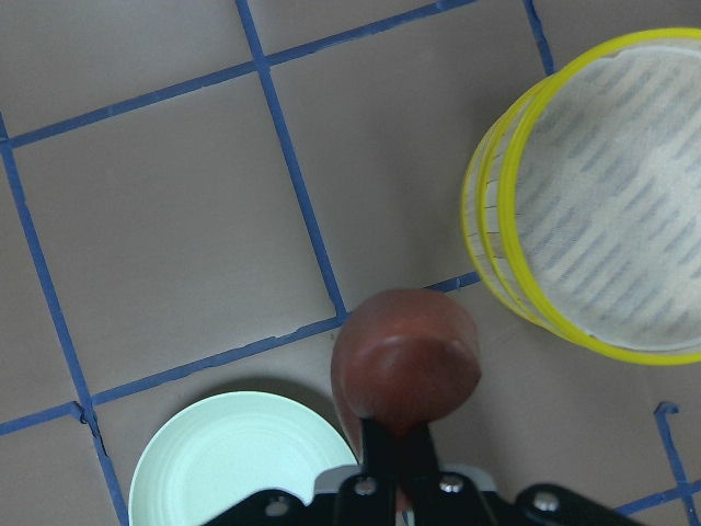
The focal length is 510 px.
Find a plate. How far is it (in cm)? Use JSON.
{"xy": [232, 446], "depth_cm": 44.7}
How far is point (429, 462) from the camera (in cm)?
12.9
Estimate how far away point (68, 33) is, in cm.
45.4
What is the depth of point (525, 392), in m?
0.452
